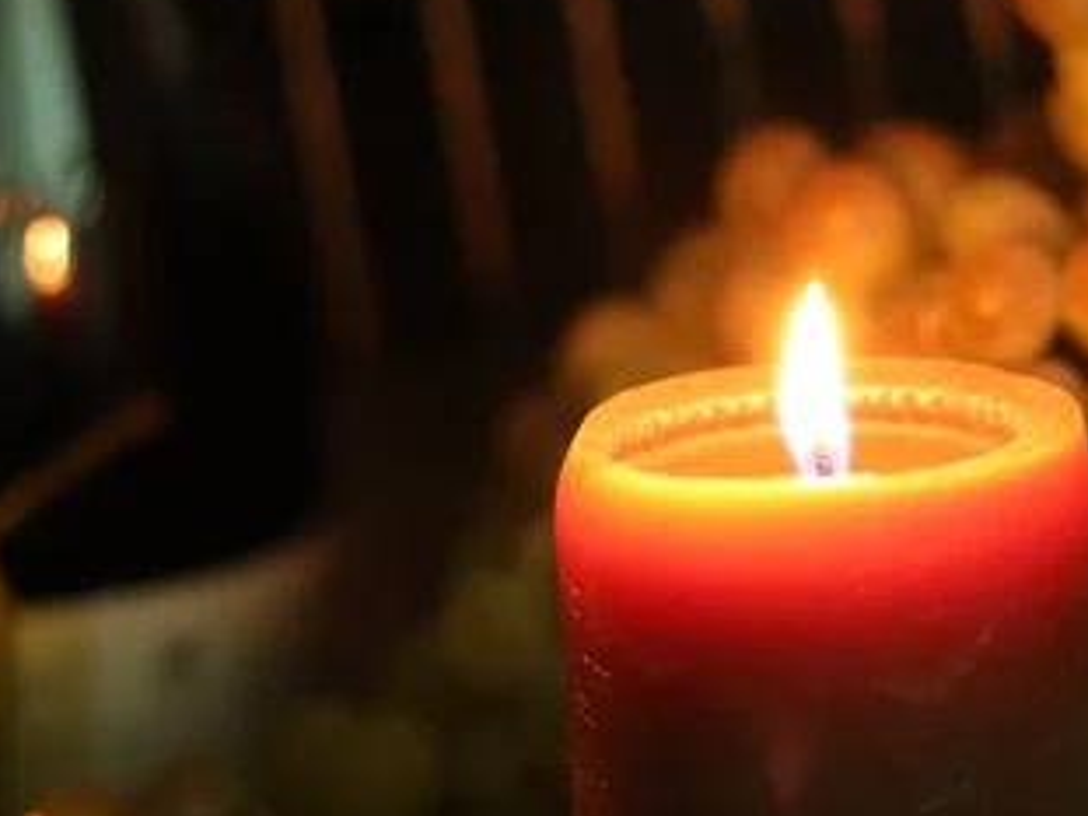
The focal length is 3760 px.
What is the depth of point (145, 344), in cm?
66.9
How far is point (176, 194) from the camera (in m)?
0.676
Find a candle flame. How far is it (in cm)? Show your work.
Location: (816, 390)
Edge pixels: (809, 285), (820, 478)
Size in pixels = sqrt((820 - 809)**2 + (478 - 285)**2) = 193 px
Actual size ~ 2.2 cm
Depth = focal length * actual size / size in pixels = 3760 * 2.2 / 193 = 42.9 cm
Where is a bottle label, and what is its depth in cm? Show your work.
Location: (159, 670)
Edge pixels: (15, 744), (327, 558)
Size in pixels = sqrt((327 - 15)**2 + (744 - 558)**2) = 363 px
Actual size ~ 6.0 cm
Depth = focal length * actual size / size in pixels = 3760 * 6.0 / 363 = 62.1 cm
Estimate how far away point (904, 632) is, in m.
0.407
